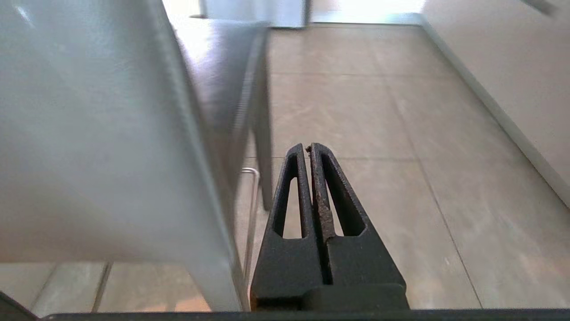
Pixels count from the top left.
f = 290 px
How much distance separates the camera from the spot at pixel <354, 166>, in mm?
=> Looks like 1075 mm.
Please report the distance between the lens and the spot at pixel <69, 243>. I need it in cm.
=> 20.5 cm.
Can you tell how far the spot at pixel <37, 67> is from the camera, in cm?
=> Somewhere near 10.7 cm.
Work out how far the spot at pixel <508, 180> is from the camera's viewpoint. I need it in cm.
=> It's 103.8 cm away.
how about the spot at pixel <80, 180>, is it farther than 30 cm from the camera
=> no
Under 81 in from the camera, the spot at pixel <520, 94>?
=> yes
